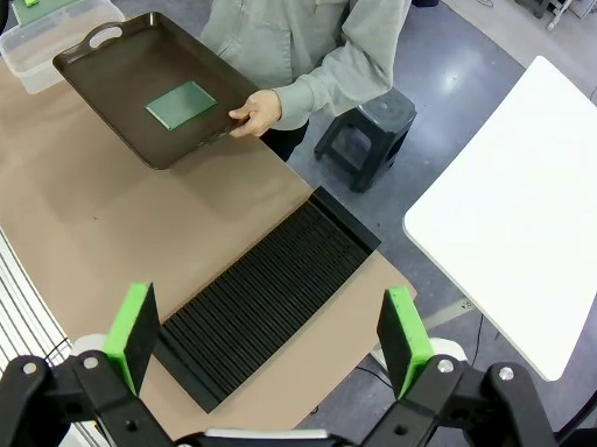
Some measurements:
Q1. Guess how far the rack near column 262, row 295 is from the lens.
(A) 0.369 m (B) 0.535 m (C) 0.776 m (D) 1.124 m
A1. C

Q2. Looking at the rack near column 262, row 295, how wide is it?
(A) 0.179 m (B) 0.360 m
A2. A

